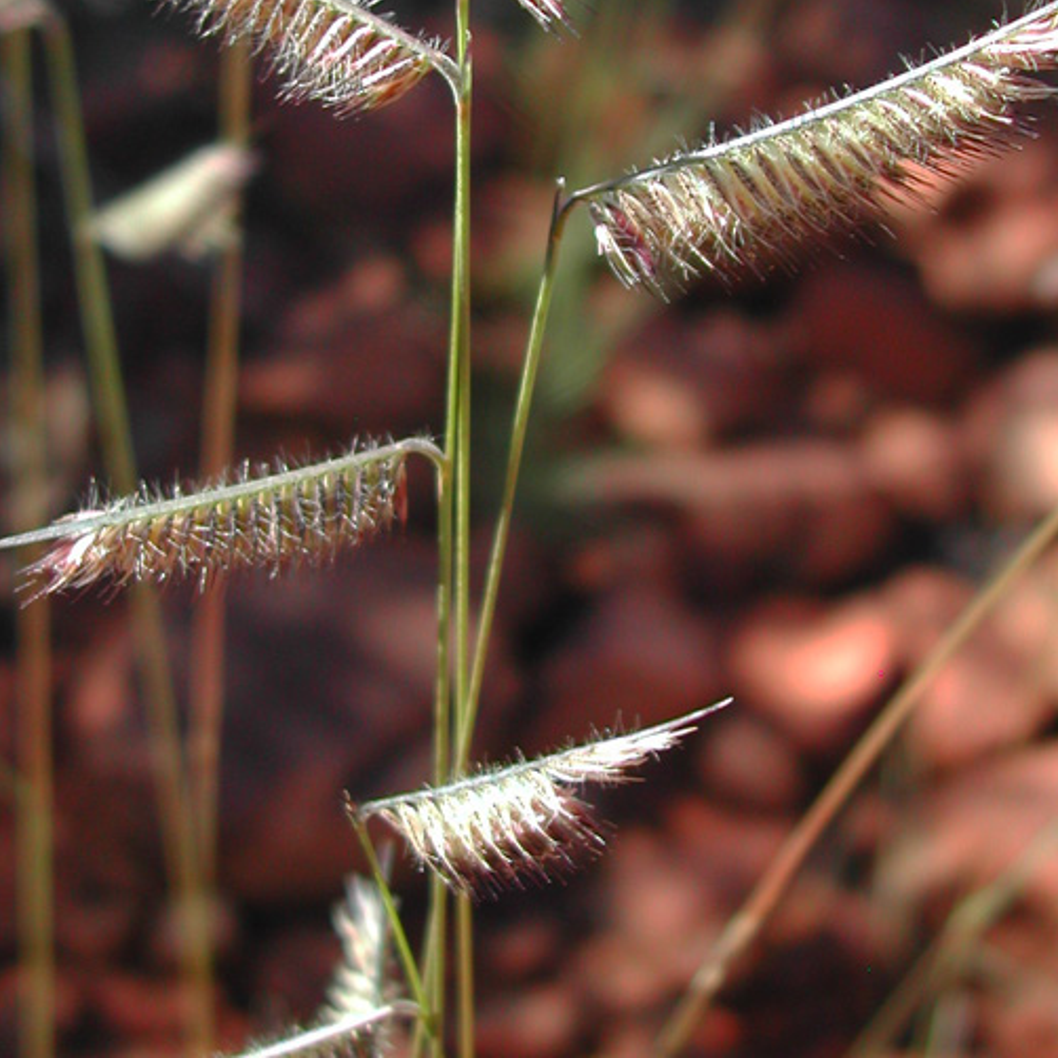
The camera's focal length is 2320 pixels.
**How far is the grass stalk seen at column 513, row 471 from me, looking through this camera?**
5.8 inches

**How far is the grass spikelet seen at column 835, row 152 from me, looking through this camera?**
5.2 inches

